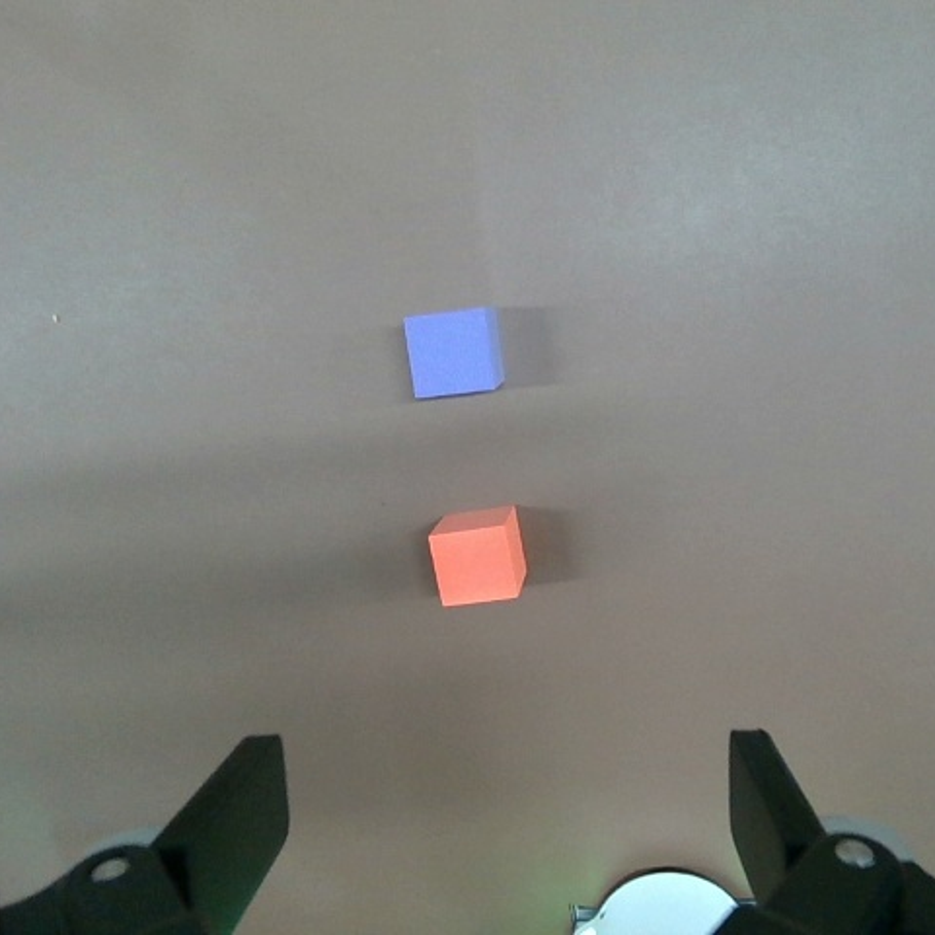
> A caption banner slides in from one edge of the photo. From which edge, top or bottom, must it come to cover the blue block at <450, 345> before the orange block at <478, 544>?
(A) top
(B) bottom
(A) top
> From the camera's view, does the blue block at <450, 345> add to the count of things on the gripper's right side?
(A) yes
(B) no
(B) no
